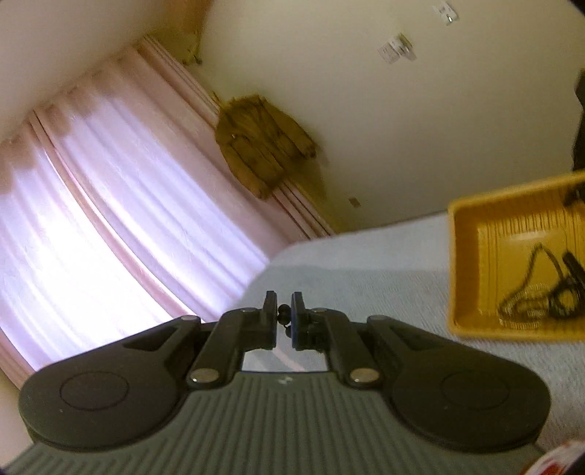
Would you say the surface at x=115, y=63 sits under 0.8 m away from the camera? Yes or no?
no
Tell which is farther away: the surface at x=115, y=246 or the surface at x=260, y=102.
The surface at x=260, y=102 is farther.
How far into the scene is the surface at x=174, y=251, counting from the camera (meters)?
Roughly 1.64 m.
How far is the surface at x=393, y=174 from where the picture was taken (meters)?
It's roughly 1.64 m from the lens.
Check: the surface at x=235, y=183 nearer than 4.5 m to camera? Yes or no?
yes
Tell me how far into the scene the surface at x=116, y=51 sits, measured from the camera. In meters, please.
Roughly 1.50 m.
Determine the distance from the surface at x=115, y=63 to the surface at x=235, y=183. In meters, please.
About 1.48 m, straight-line.
